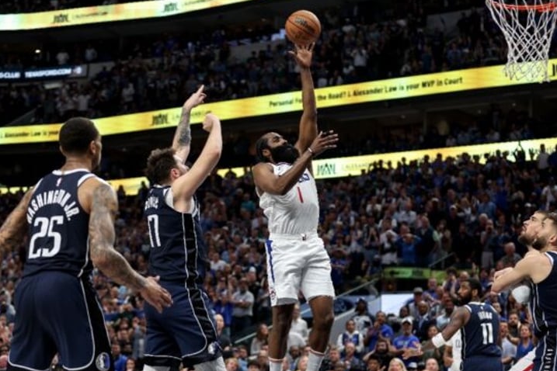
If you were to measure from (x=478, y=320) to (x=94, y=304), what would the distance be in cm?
603

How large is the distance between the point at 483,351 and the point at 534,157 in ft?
48.8

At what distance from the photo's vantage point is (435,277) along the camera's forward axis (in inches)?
746

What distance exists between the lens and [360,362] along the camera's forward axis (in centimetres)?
1523

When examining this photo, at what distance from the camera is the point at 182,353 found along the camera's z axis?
7.12 metres

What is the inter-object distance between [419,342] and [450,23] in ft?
61.4

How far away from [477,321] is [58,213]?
6211 mm

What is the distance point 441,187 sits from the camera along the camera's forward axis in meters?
22.3

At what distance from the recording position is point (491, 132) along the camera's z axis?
27576mm

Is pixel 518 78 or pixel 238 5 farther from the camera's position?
pixel 238 5

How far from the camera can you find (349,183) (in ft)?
83.5

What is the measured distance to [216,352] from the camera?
7074mm

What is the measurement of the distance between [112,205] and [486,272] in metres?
11.8

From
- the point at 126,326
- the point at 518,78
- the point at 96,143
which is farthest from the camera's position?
the point at 126,326

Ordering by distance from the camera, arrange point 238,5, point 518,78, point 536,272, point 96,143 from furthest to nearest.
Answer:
point 238,5 → point 518,78 → point 536,272 → point 96,143

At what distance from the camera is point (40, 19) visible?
135 ft

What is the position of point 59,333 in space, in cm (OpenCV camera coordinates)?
(-123, 83, 563)

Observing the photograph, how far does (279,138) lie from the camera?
8495mm

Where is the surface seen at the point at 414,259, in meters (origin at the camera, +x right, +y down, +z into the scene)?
(2.67, 1.46, 19.54)

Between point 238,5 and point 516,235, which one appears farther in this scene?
point 238,5

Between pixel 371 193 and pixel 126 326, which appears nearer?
pixel 126 326

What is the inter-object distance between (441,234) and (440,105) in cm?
1279

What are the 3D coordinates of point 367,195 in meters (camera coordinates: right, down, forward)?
(2.10, 0.23, 23.47)
